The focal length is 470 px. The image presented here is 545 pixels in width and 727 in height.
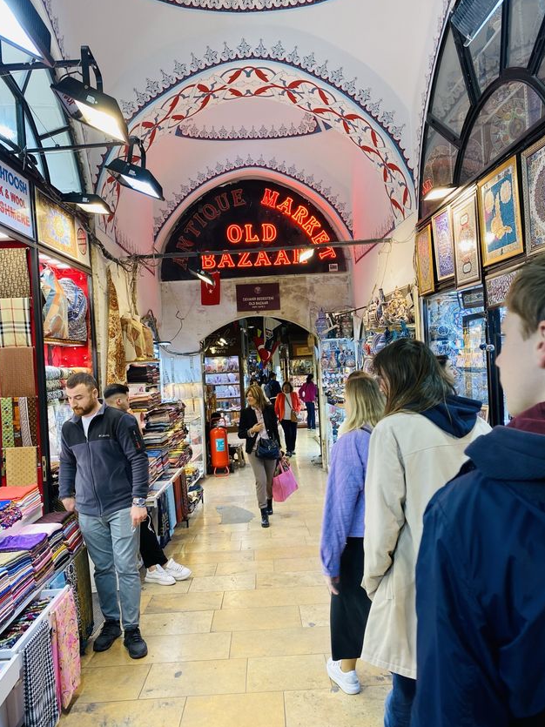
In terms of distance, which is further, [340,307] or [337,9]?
[340,307]

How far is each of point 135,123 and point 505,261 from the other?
3.80 meters

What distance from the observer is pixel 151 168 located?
261 inches

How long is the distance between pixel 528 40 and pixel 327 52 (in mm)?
2268

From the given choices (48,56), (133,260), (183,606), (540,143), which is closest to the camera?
(48,56)

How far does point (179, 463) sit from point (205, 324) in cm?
307

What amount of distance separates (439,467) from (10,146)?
3233mm

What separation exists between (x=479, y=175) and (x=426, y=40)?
1.71 meters

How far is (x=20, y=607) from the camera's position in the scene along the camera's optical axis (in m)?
2.20

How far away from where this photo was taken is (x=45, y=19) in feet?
11.6

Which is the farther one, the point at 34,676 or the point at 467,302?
the point at 467,302

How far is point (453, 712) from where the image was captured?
668 mm

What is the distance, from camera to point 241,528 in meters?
5.48

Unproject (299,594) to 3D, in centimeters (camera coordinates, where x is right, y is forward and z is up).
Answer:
(22, 376, -183)

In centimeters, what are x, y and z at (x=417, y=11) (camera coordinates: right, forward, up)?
(121, 395, 293)

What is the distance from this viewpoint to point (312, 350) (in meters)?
16.2

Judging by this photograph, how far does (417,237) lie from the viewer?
4.60 m

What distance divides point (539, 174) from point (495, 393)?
1.43m

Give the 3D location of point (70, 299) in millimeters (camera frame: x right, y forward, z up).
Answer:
(-1704, 4013, 544)

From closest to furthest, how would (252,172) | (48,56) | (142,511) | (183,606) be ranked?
(48,56) < (142,511) < (183,606) < (252,172)

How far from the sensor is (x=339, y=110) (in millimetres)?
5048

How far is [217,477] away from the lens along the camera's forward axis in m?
8.33

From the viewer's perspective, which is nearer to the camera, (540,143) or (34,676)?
(34,676)
